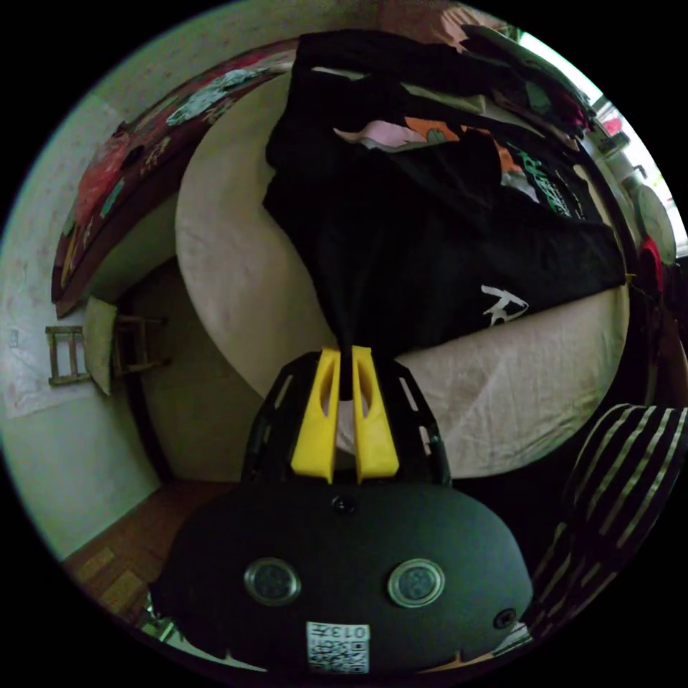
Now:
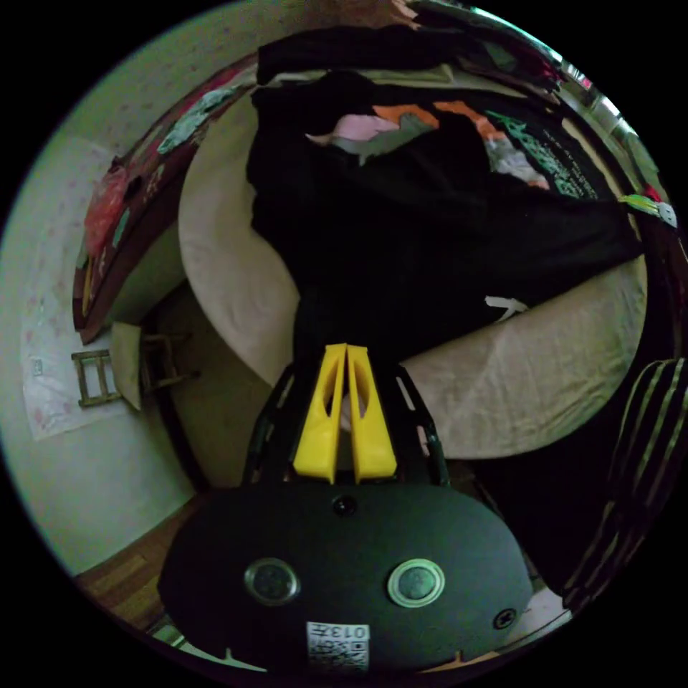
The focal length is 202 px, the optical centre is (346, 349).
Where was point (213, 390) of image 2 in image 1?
[183, 379]
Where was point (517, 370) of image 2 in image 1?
[502, 402]
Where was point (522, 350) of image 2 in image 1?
[508, 384]
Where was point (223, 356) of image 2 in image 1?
[198, 346]
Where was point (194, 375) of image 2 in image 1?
[166, 362]
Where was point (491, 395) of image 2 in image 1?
[477, 422]
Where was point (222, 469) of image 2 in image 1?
[188, 462]
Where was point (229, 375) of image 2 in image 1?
[202, 366]
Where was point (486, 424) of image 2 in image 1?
[469, 447]
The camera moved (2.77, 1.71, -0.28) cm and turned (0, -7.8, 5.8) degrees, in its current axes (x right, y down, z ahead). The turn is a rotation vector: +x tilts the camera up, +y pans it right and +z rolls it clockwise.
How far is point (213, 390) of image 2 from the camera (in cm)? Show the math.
Same point in image 1: (183, 379)
Lens distortion: too large to triangulate
Estimated depth: about 109.3 cm
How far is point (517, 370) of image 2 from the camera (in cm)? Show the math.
Same point in image 1: (502, 402)
Lens distortion: too large to triangulate
Estimated depth: about 15.0 cm
